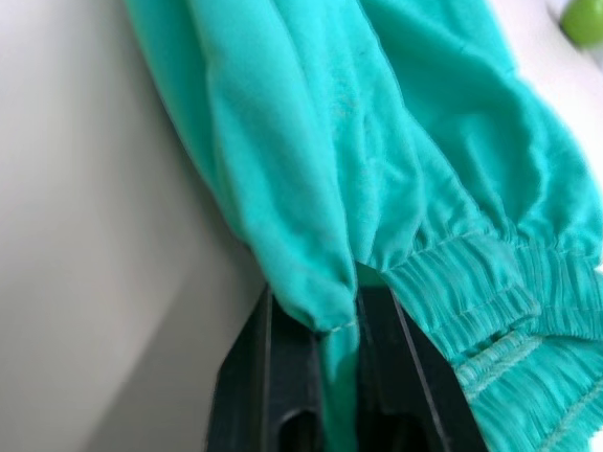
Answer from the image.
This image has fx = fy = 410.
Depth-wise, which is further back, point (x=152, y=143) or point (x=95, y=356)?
Looks like point (x=152, y=143).
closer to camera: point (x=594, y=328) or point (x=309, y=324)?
Going with point (x=309, y=324).
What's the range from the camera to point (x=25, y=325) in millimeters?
76 millimetres.
